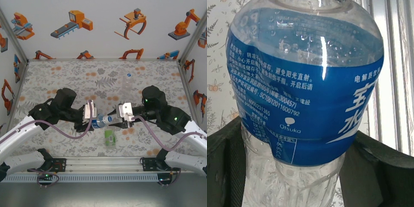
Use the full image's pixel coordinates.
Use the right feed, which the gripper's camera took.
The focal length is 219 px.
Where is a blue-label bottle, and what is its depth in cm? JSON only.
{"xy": [303, 97], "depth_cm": 6.8}
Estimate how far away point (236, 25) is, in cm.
8.1
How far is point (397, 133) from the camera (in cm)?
34.2
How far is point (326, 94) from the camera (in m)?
0.07
